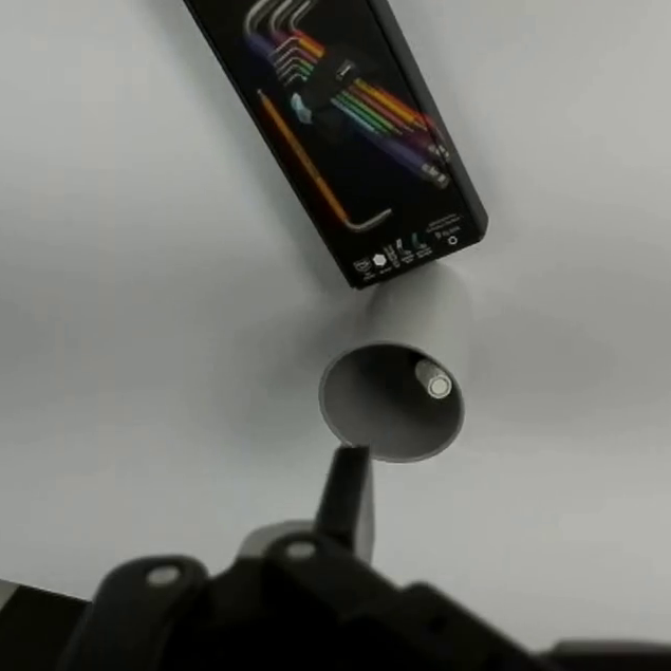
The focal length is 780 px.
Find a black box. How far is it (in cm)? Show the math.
Location: (316, 59)
Edge pixels: (274, 154), (417, 71)
Size in the image = sqrt((417 - 274)**2 + (154 - 71)**2) = 165 px
Physical size ~ 9.9 cm
Depth = focal length * physical size / size in the image = 780 * 9.9 / 165 = 46.8 cm
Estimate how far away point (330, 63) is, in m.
0.434
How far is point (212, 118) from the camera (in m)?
0.498
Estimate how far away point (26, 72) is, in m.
0.499
